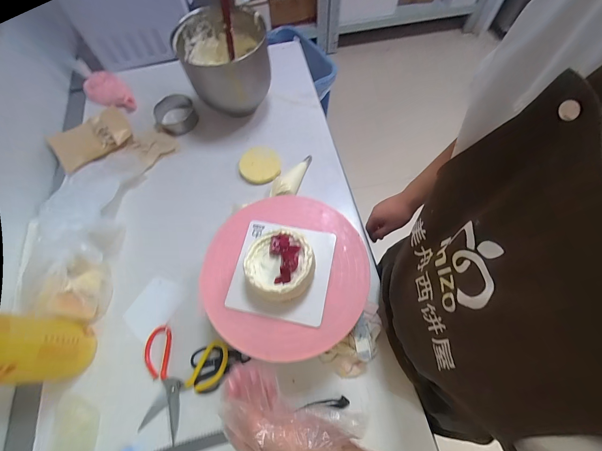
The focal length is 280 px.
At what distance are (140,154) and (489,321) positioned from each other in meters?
0.857

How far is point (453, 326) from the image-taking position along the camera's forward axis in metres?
0.292

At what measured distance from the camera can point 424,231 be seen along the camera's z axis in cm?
35.9

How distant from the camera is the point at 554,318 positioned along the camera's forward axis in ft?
0.624

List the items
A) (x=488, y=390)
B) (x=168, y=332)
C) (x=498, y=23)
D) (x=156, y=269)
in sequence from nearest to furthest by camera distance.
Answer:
(x=488, y=390) → (x=168, y=332) → (x=156, y=269) → (x=498, y=23)

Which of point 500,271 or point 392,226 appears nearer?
point 500,271

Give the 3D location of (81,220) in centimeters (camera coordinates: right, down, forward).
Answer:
(-48.1, -1.1, 60.6)

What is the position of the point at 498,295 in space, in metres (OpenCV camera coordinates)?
(0.168, 0.060, 0.236)

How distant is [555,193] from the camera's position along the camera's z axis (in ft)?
0.677

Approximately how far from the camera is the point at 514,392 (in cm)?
21.1

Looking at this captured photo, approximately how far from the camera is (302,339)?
1.425ft

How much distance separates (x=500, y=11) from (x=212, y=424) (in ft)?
9.654

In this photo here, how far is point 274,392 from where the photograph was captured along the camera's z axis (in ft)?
1.150

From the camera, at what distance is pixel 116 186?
71.2 centimetres

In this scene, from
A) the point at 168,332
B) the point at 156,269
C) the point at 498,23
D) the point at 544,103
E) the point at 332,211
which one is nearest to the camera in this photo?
the point at 544,103

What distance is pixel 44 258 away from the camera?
54.9cm

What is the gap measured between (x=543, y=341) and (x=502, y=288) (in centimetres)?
4.8

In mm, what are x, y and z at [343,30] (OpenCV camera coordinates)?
(286, -1298, 1846)

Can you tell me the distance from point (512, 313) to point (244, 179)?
63.4 centimetres

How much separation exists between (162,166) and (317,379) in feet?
2.116

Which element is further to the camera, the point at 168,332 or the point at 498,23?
the point at 498,23

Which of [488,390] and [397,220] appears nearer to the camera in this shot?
[488,390]

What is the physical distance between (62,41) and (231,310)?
97.9 centimetres
